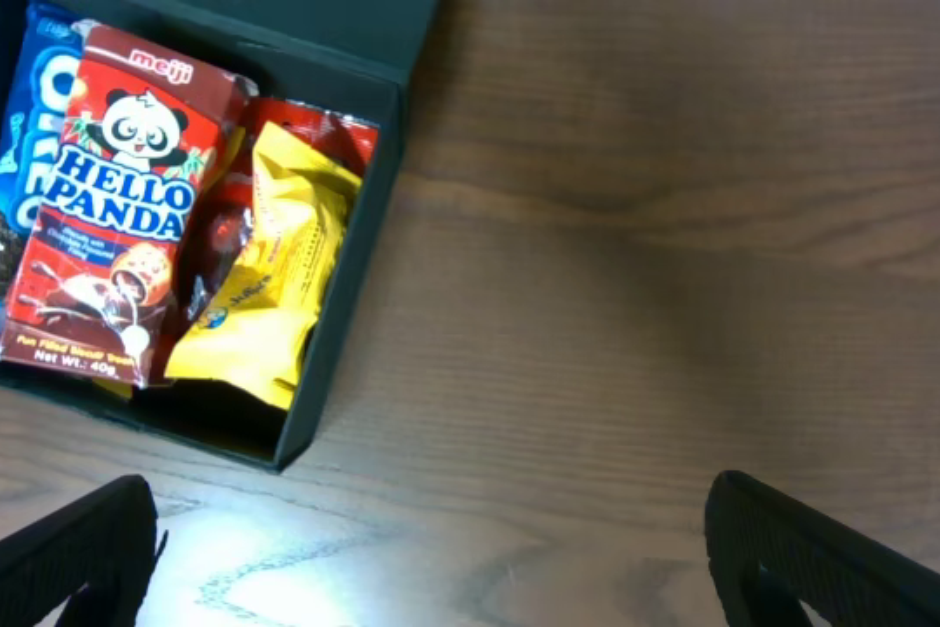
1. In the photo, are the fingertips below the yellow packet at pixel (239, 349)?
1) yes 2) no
1) yes
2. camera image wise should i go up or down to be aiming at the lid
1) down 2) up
2) up
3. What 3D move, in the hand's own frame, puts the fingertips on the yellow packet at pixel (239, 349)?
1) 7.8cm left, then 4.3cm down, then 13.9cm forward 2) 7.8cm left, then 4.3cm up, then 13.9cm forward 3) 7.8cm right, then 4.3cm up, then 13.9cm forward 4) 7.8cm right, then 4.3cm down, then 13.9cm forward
1) 7.8cm left, then 4.3cm down, then 13.9cm forward
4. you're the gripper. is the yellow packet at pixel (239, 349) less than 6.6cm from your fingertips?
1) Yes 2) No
2) No
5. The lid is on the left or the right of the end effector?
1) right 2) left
2) left
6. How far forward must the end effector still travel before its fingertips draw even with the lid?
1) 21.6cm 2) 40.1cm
1) 21.6cm
